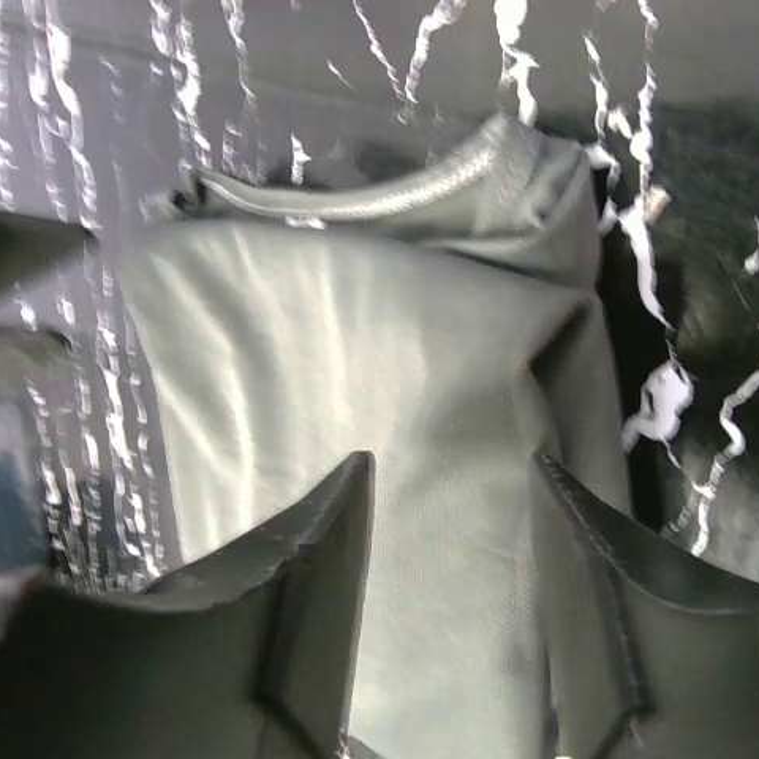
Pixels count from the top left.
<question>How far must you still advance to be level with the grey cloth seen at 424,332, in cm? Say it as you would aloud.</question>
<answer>Three centimetres.</answer>
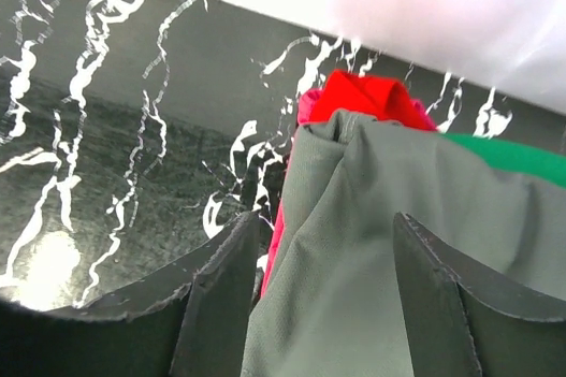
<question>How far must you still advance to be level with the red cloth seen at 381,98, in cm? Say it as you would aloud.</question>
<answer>Nine centimetres.</answer>
